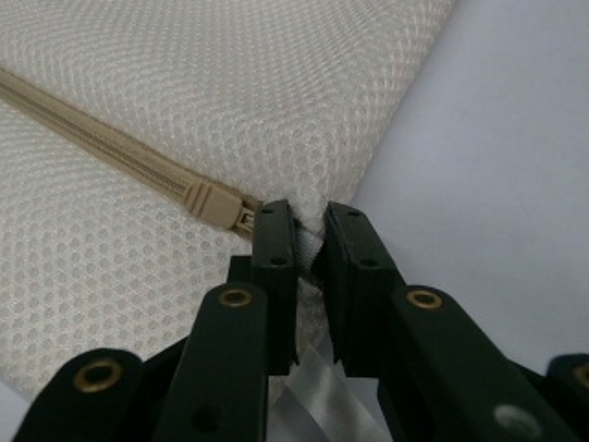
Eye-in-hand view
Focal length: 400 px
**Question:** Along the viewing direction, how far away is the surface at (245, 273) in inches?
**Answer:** Around 3 inches.

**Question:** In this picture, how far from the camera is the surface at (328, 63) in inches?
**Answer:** Around 5 inches.

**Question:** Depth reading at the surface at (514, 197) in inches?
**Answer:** Around 5 inches.

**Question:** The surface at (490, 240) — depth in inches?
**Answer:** Around 5 inches.

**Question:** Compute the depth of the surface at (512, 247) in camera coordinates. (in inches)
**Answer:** Around 5 inches.

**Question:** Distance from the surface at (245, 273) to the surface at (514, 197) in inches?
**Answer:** Around 4 inches.

